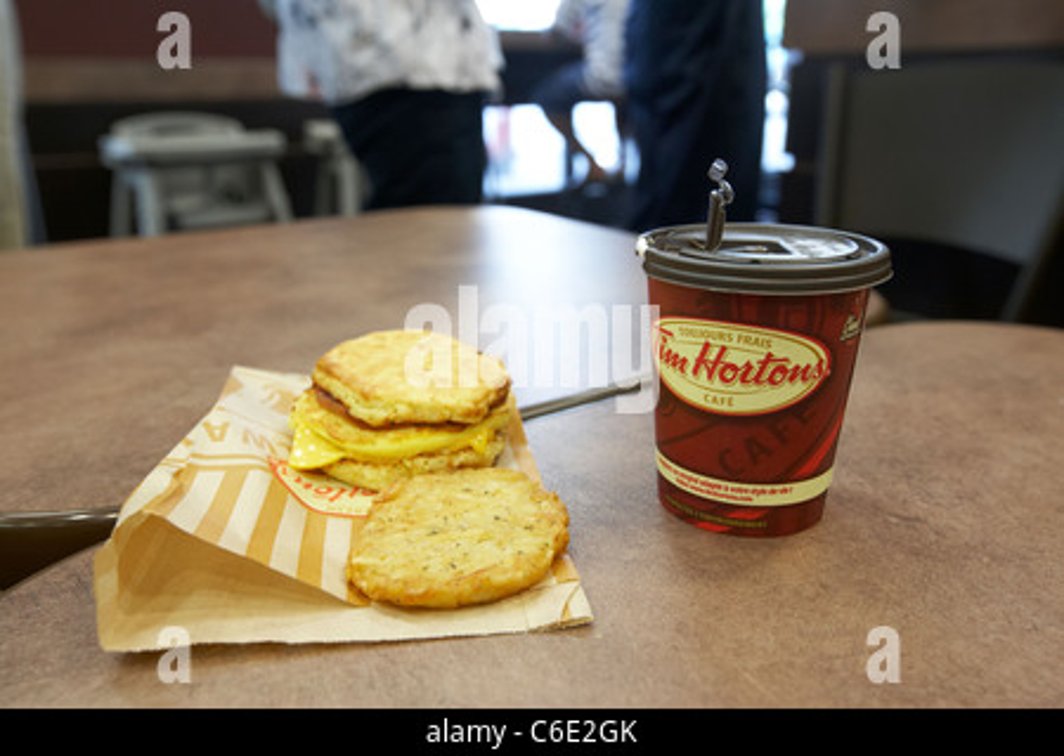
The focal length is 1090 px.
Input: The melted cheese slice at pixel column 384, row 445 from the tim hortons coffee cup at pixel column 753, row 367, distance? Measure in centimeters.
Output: Close to 14.0 cm.
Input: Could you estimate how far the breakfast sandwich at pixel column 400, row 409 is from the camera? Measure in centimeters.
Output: Maybe 41.0 cm.
